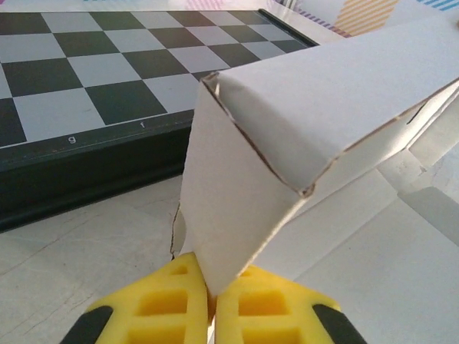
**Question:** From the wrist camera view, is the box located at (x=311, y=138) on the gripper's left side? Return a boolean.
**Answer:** false

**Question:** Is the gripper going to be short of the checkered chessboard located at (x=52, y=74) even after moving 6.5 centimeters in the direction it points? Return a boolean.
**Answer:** true

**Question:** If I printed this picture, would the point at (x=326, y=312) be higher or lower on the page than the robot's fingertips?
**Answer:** lower

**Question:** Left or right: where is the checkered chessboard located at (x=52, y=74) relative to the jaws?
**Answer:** left

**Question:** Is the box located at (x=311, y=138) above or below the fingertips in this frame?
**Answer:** above

